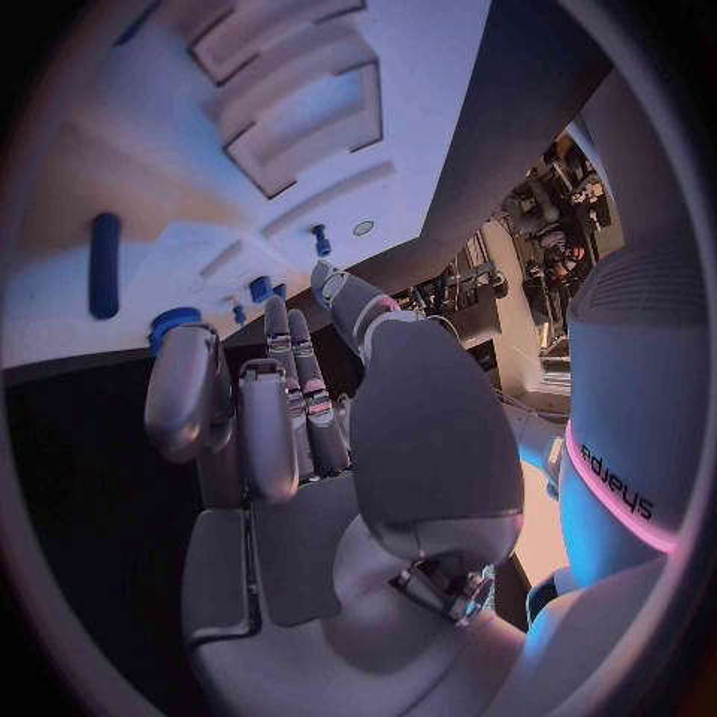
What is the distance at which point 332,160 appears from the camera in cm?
8.6

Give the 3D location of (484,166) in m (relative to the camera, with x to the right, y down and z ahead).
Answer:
(0.137, -0.159, 0.146)

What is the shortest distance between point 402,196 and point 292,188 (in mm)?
107

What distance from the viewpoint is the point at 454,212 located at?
0.24 metres

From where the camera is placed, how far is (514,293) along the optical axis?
2.38 metres

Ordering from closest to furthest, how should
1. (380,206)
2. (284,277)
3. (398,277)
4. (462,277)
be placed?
(380,206) < (284,277) < (398,277) < (462,277)

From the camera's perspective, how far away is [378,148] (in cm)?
10.4

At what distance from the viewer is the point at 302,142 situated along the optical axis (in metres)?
0.07

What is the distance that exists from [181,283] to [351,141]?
167 millimetres

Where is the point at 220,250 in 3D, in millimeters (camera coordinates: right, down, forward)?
(-106, -69, 132)

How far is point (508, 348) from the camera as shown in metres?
2.52

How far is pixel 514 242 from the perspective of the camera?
224.7 cm

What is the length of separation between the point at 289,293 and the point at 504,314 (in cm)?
320.7

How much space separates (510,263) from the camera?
7.643 ft

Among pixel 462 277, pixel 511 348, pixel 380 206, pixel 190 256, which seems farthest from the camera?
pixel 511 348

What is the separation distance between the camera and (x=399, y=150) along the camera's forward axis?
0.11m

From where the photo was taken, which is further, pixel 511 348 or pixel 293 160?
pixel 511 348

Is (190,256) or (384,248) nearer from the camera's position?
(190,256)

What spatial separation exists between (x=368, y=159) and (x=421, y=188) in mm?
79

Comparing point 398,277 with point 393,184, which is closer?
point 393,184

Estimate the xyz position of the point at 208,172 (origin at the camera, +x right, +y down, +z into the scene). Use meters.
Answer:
(-0.075, -0.077, 0.071)

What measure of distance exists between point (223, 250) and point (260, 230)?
0.03 m

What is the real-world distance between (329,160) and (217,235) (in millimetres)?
92
